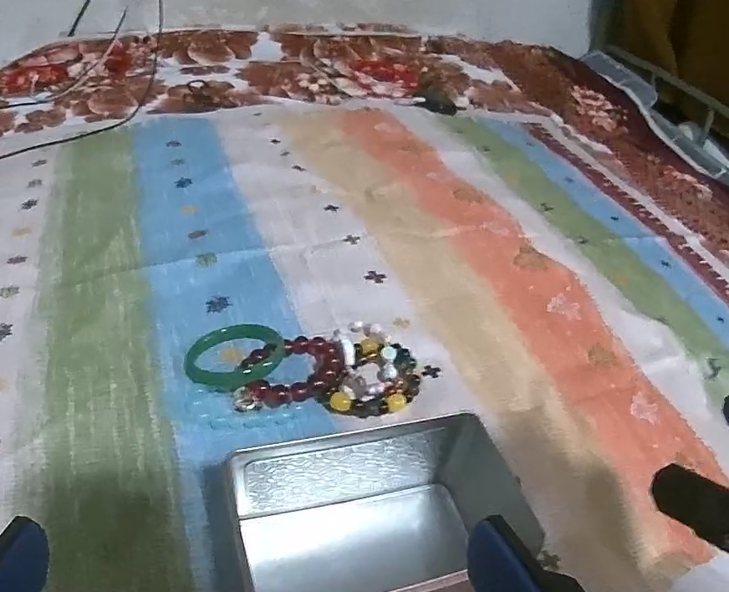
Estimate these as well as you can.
In this picture, how far from the camera is the empty open metal tin at (363, 523)? Answer in cm. Tell me briefly.
=> About 27.9 centimetres.
What distance separates the floral bedspread at (166, 80) from the camera? Answer in cm. Tell me briefly.
=> Estimated at 84.2 centimetres.
Assess if the striped cloth at (501, 247) is at a larger distance from the camera than pixel (298, 295). Return a boolean.
=> True
Can you tell if pixel (678, 341) is more than 120 centimetres away from the camera? Return a boolean.
=> False
